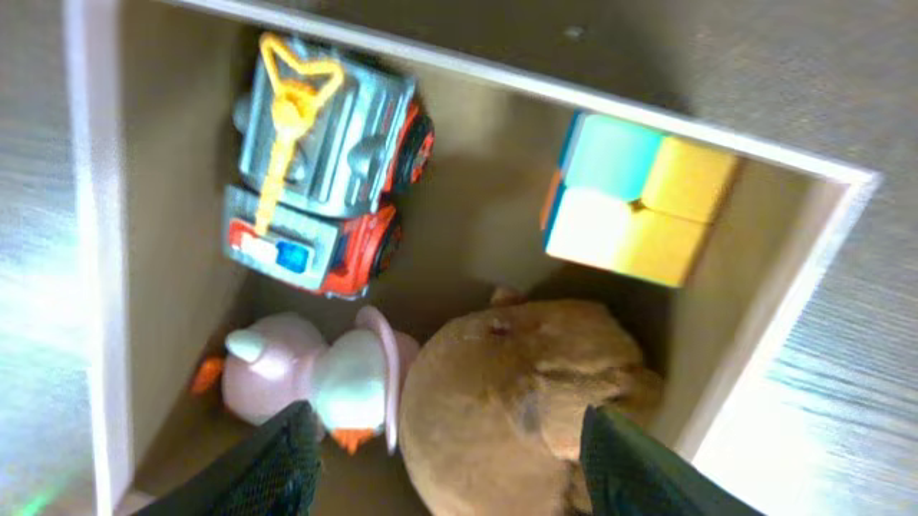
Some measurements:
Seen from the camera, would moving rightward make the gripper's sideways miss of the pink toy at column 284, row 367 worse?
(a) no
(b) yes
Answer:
b
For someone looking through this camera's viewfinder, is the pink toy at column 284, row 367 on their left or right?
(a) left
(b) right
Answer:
a
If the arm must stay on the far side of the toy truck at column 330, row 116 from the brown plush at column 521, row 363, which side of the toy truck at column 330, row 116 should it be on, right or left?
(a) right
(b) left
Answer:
b
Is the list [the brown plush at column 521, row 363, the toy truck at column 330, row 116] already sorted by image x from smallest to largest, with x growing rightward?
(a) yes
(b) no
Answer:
b
